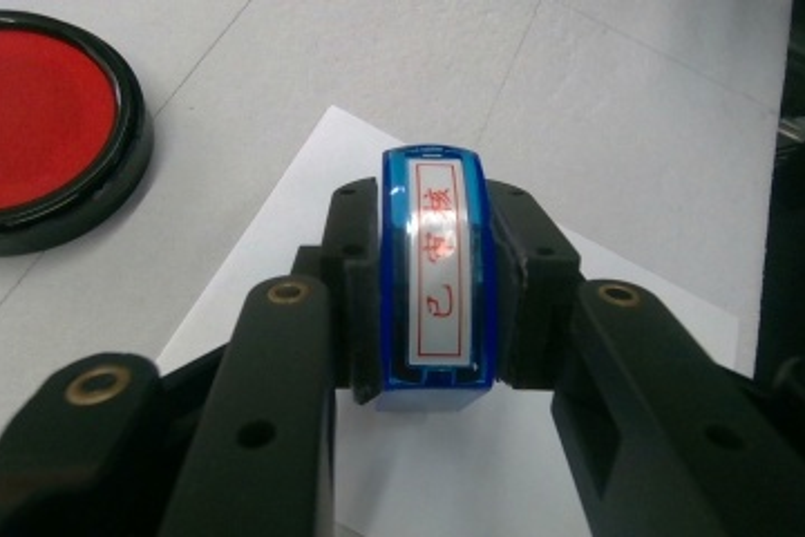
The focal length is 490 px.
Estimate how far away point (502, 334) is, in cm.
8.9
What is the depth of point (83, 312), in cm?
12.2
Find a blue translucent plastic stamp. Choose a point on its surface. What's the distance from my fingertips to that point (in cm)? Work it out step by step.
Where the fingertips would meet: pixel (415, 247), depth ~ 10.8 cm
Blue translucent plastic stamp: pixel (437, 271), depth ~ 8.9 cm
Ahead = object depth - fingertip depth = 8.9 - 10.8 = -1.9 cm
Right of the fingertips ~ 0.3 cm
Down from the fingertips ~ 0.5 cm
Distance = sqrt(ahead**2 + right**2 + down**2) = sqrt((-1.9)**2 + 0.3**2 + 0.5**2) = 2.0 cm
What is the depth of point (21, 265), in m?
0.123
